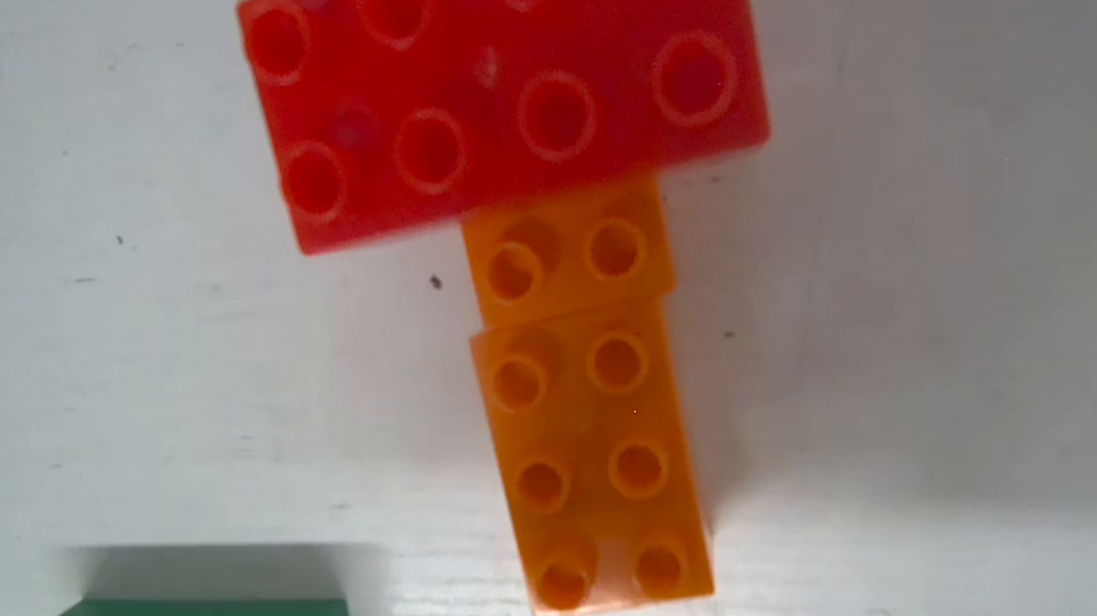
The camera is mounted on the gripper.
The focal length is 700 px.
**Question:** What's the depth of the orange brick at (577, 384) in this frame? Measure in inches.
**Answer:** about 4.4 inches

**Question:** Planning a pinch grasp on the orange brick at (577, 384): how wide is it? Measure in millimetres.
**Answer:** about 30 millimetres

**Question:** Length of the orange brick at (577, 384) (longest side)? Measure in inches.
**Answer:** about 1.8 inches

